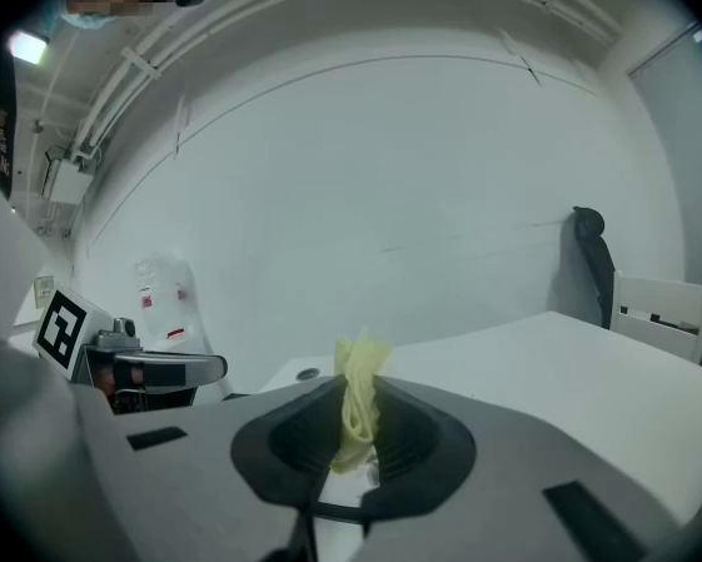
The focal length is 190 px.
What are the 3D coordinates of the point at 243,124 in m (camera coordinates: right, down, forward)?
(-0.629, -0.890, 0.827)

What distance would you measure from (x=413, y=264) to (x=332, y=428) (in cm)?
71.2

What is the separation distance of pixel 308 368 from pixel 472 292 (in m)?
0.687

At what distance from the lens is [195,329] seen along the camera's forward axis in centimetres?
95.6

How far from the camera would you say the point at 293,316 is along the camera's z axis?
33.22 inches

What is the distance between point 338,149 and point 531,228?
944 millimetres

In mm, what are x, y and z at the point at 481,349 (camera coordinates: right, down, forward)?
(315, 169, 386)

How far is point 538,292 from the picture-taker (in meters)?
0.638

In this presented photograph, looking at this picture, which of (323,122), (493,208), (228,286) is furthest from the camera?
(228,286)

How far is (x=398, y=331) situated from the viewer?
764 millimetres

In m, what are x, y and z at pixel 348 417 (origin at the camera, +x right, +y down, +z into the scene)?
(-0.002, 0.080, 0.097)

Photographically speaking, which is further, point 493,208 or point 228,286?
point 228,286

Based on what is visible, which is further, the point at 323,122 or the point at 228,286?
the point at 228,286

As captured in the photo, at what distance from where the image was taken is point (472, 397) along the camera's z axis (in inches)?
10.11

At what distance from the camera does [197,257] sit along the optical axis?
0.936 m

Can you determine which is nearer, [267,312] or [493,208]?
[493,208]

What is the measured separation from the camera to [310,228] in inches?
31.51

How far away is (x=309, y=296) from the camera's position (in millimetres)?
822

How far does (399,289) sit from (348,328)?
0.900ft

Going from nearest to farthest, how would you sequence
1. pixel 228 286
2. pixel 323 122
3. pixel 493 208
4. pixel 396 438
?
pixel 396 438 < pixel 493 208 < pixel 323 122 < pixel 228 286

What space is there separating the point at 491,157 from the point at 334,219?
771mm

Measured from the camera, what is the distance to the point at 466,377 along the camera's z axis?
1.029 feet

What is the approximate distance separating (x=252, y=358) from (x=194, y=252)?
696 millimetres
